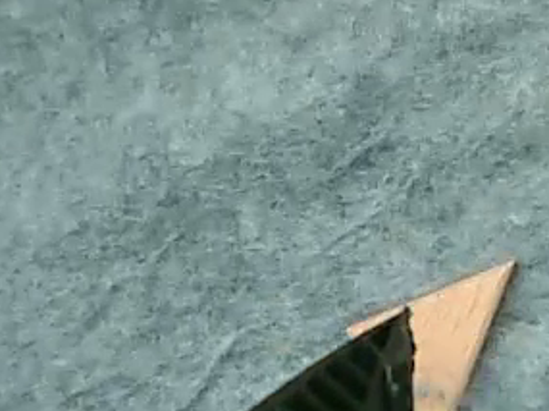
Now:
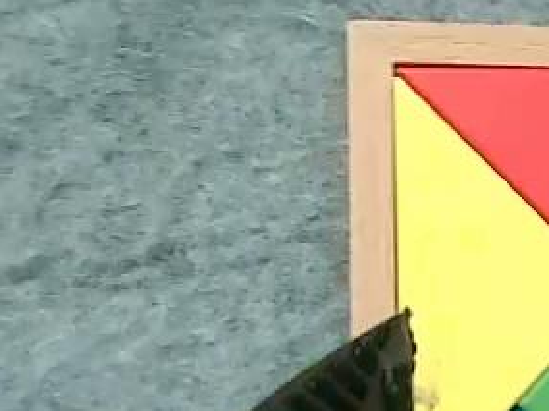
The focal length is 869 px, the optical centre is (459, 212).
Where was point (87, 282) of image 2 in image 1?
out of view
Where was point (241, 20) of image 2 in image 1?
out of view
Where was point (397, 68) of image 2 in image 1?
out of view
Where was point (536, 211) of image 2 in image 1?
out of view
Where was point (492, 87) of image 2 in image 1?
out of view
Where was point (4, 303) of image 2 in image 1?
out of view
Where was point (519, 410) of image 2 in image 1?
out of view
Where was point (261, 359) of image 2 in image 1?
out of view
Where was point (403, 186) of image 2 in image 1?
out of view
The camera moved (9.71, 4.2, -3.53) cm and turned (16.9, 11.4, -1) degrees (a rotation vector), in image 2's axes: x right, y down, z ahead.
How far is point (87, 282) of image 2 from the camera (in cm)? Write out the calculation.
Match in image 1: out of view, so can't triangulate
Estimated depth ≈ 19.3 cm
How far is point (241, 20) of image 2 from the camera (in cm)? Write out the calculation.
Match in image 1: out of view, so can't triangulate
Estimated depth ≈ 20.1 cm
